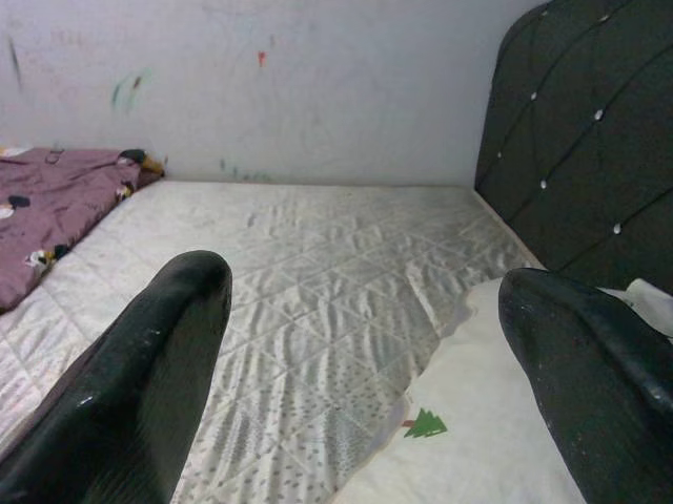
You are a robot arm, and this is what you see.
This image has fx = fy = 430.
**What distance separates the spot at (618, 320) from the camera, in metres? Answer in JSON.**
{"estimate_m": 0.070}

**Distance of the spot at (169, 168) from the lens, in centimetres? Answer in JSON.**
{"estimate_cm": 138.4}

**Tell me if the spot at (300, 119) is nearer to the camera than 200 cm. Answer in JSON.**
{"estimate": true}

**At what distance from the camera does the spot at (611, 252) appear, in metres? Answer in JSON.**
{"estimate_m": 0.754}

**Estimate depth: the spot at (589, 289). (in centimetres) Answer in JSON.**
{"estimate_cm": 8.1}

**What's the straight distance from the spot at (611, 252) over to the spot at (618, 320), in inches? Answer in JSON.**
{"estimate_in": 32.0}

